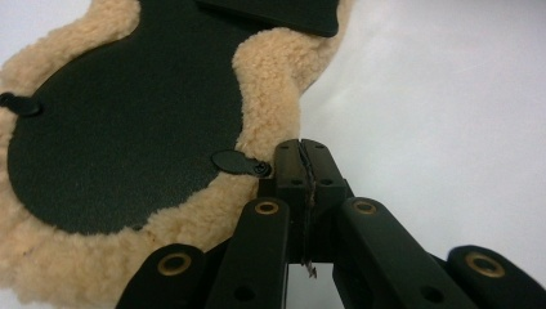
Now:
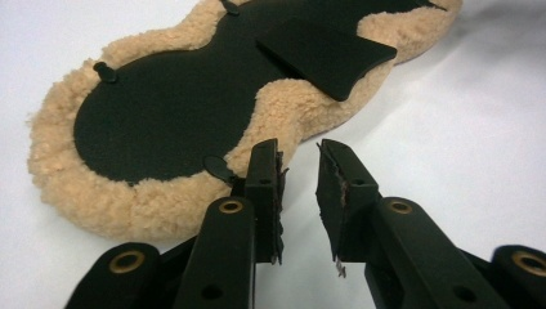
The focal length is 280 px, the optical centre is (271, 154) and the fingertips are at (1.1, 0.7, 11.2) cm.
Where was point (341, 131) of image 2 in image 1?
[329, 75]
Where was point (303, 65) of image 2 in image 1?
[269, 10]
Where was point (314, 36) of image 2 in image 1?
out of view
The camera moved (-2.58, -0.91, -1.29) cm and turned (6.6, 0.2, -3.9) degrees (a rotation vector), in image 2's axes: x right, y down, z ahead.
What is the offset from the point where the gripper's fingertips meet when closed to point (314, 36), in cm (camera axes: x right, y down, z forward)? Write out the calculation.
In image 1: out of view, so can't triangulate
Estimated depth ~ 16.0 cm
Right of the camera = (x - centre x) * depth / focal length = (314 - 271) * 16.0 / 280 = 2.5 cm
Down from the camera = (y - centre y) * depth / focal length = (36 - 154) * 16.0 / 280 = -6.7 cm
Offset = (right, down, depth) - fingertips = (2.5, -6.7, 16.0) - (1.1, 0.7, 11.2) = (1.4, -7.4, 4.8) cm
Between the fingers? no
